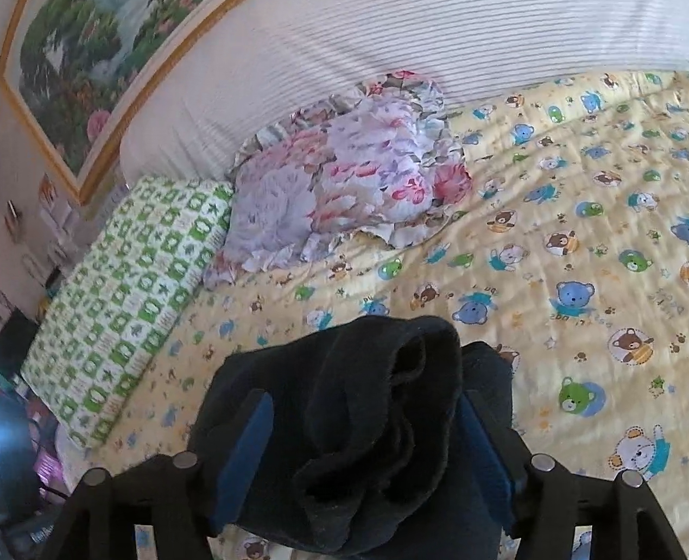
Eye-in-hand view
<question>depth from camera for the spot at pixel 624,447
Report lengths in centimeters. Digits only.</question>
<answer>10.8</answer>
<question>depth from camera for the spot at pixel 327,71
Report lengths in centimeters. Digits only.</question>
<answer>48.2</answer>
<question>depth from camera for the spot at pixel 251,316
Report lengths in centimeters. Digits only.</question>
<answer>42.7</answer>
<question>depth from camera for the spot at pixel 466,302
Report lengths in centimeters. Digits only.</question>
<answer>25.1</answer>
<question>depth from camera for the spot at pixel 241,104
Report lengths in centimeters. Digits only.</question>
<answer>55.4</answer>
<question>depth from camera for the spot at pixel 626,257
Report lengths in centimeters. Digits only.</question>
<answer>18.4</answer>
